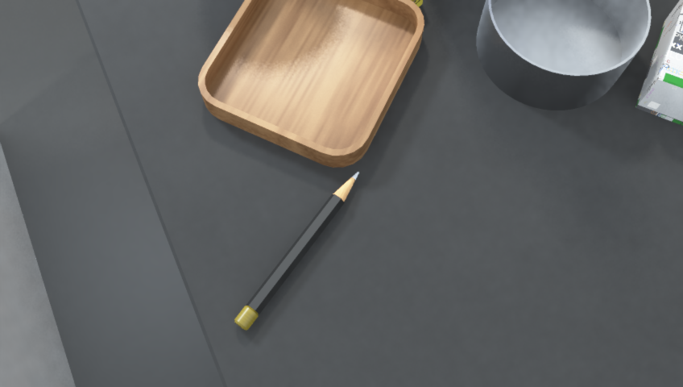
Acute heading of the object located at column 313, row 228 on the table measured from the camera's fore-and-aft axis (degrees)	36
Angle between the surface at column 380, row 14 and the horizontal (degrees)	0
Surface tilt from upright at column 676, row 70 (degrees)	90
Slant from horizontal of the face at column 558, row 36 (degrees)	0
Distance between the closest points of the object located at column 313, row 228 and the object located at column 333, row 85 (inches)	0.3
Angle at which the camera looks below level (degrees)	69
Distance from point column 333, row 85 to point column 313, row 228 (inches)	3.7
